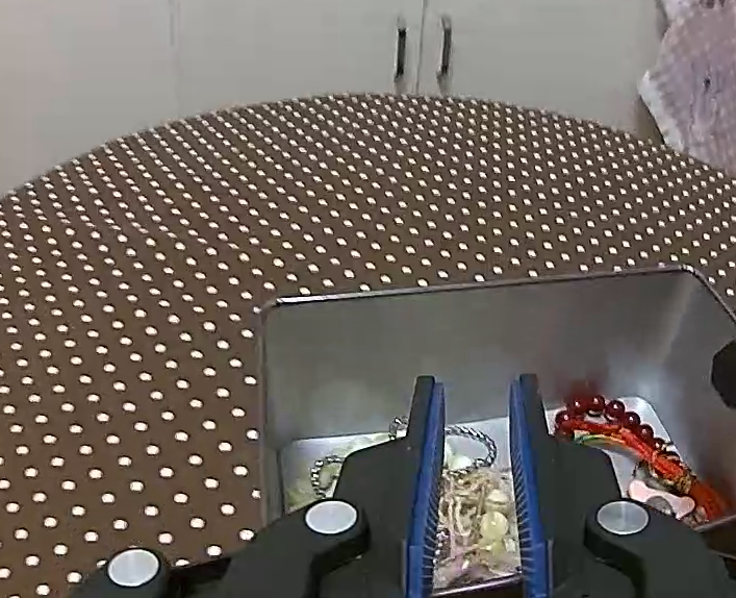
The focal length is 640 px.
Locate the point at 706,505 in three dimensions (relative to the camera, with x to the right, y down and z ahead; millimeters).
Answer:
(109, 72, 184)

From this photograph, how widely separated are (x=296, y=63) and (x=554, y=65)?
412mm

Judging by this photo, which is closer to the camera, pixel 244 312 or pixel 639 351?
pixel 639 351

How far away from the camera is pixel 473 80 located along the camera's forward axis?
37.74 inches

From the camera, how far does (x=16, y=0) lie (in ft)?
2.527

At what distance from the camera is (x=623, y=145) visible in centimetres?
40.3

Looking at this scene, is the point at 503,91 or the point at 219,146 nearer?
the point at 219,146

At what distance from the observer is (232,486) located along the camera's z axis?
0.685ft

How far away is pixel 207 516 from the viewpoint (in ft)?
0.653

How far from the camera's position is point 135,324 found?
0.872ft

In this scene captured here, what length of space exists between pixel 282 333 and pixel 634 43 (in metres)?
0.984

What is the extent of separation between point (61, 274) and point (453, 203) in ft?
0.682

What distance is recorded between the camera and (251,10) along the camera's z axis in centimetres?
84.4

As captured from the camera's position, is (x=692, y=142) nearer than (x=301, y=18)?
No

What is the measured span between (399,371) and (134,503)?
101 mm

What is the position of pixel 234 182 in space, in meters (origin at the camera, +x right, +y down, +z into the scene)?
(-0.076, -0.064, 0.355)

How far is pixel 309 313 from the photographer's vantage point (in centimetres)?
18.2
